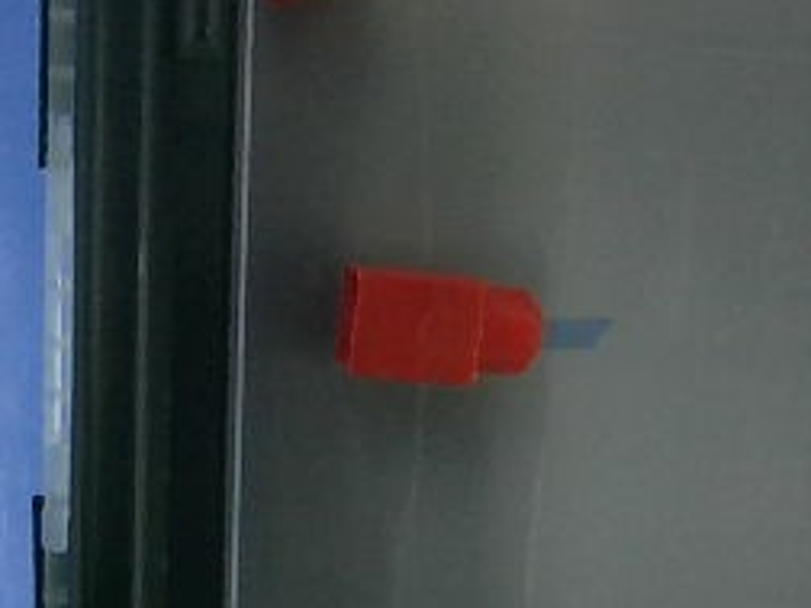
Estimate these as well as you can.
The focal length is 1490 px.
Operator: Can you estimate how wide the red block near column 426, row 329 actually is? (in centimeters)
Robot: About 3.2 centimeters.
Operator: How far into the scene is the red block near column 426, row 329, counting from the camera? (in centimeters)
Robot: About 43.3 centimeters.
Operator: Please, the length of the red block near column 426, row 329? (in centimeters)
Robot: About 6.1 centimeters.
